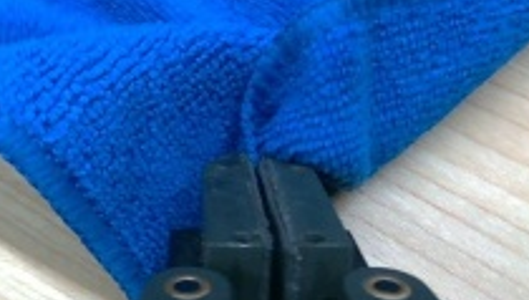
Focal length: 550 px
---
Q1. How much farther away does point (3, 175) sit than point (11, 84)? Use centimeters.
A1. 3.1 cm

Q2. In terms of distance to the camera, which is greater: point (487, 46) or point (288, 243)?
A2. Point (487, 46)

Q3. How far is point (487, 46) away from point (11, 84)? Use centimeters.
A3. 8.5 cm

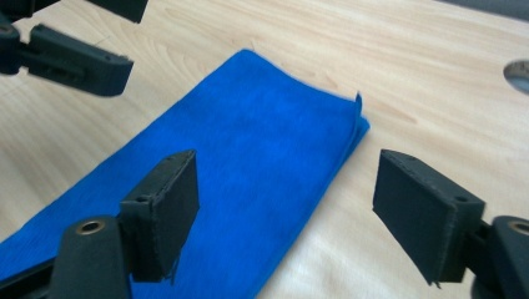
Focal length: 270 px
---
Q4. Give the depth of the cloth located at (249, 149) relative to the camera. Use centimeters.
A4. 20.8 cm

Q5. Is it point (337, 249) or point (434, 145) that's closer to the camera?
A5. Point (337, 249)

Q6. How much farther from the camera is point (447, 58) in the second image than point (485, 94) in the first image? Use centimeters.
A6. 12.0 cm

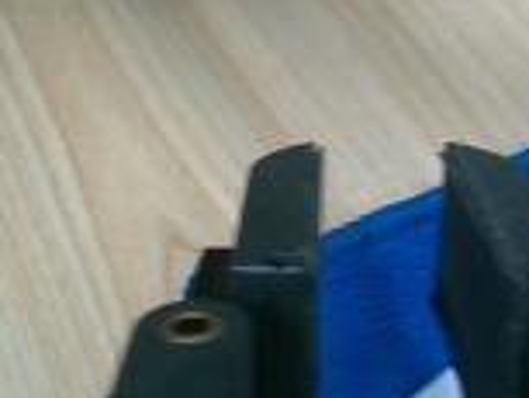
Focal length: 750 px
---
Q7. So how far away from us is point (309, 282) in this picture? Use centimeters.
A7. 7.4 cm

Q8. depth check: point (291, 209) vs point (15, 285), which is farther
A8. Point (15, 285)

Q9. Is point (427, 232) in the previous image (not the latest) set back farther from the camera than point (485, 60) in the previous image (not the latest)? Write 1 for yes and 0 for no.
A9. 0

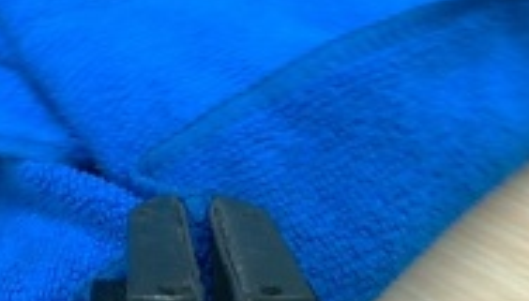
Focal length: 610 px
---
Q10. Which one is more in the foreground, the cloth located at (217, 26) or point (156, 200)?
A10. Point (156, 200)

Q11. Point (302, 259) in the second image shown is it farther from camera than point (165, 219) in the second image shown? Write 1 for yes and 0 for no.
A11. 1

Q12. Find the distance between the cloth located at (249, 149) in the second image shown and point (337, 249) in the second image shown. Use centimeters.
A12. 9.3 cm

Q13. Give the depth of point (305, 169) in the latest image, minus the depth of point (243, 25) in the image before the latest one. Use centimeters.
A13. -4.7 cm

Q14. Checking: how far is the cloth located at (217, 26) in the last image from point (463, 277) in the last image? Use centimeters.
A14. 8.5 cm

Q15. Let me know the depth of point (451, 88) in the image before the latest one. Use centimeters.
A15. 16.1 cm

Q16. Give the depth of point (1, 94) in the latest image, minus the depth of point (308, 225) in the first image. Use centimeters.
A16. 6.6 cm

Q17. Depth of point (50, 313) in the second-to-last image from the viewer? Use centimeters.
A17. 14.5 cm

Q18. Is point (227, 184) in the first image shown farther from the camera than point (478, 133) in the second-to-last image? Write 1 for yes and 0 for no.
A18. 0

